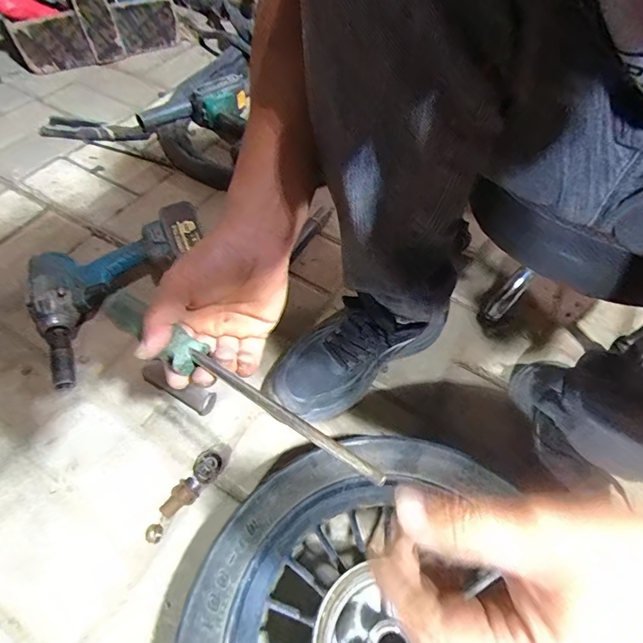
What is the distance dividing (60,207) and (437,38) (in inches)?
26.54

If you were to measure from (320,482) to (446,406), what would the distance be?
8.87 inches

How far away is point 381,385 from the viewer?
1.703 feet

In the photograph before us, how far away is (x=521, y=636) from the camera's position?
0.143 m

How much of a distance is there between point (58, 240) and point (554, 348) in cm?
76.8

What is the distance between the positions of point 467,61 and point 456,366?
0.405m

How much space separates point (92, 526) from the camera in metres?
0.417

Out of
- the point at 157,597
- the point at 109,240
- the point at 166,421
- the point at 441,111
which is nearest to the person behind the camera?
the point at 441,111

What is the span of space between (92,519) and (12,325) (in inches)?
11.61

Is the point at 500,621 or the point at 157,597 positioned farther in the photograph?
the point at 157,597

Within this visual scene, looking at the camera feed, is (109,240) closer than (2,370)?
No

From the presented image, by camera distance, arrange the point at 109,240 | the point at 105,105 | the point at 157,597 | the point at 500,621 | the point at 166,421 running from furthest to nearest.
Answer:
1. the point at 105,105
2. the point at 109,240
3. the point at 166,421
4. the point at 157,597
5. the point at 500,621

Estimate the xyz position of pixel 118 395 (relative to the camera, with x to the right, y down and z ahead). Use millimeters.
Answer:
(-256, 93, 492)

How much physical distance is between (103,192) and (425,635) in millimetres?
755

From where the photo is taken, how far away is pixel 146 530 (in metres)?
0.416

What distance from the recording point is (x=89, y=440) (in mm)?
465

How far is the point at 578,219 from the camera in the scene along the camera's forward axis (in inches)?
15.45

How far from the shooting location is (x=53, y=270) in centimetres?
51.0

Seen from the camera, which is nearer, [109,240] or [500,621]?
[500,621]

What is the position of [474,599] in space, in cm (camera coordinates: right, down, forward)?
(6.2, 11.3, 15.8)

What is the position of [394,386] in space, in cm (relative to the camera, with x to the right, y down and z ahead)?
(9.7, 8.6, 52.0)

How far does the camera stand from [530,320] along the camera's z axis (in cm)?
59.4

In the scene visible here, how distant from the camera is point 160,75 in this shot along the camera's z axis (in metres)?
0.912
